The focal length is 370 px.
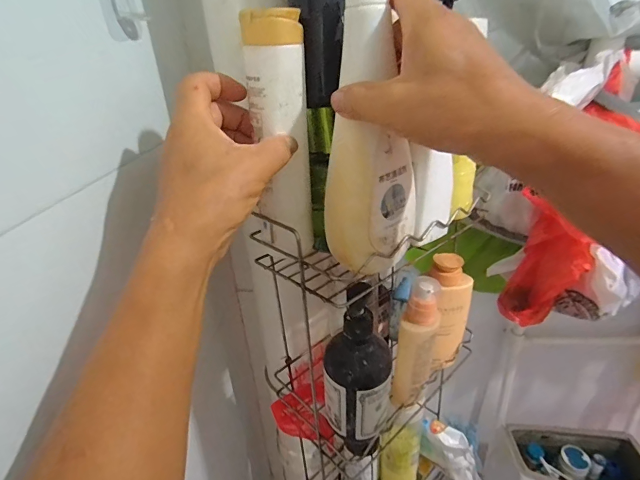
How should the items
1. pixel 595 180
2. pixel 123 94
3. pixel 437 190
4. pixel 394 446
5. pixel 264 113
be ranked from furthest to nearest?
pixel 394 446
pixel 123 94
pixel 437 190
pixel 264 113
pixel 595 180

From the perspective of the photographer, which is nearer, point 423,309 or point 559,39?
point 423,309

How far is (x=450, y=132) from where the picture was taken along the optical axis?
20.9 cm

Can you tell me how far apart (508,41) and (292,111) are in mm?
559

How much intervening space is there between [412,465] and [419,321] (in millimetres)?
312

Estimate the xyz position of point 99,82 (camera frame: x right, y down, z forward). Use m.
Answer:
(-0.272, -0.194, 0.455)

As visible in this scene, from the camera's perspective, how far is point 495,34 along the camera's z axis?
0.619 m

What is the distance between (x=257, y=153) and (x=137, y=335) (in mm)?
139

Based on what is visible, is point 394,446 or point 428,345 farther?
point 394,446

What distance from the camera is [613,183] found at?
0.592 ft

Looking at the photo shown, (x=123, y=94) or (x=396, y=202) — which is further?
(x=123, y=94)

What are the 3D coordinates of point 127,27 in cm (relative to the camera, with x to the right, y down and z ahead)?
(-18.1, -20.0, 34.6)

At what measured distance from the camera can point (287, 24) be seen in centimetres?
26.1

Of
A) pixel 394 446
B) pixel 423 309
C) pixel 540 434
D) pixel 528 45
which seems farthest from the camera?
pixel 540 434

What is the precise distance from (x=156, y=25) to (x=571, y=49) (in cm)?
66.8

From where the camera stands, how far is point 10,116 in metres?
0.396

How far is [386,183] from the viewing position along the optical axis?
0.965ft

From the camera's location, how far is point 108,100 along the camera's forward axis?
1.520 ft

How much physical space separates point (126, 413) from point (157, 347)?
0.120ft

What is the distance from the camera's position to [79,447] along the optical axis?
0.186 metres

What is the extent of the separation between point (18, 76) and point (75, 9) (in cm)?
10.1

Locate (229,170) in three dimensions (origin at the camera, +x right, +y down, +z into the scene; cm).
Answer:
(-6.1, -4.7, 24.5)

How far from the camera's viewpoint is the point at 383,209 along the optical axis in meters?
0.302
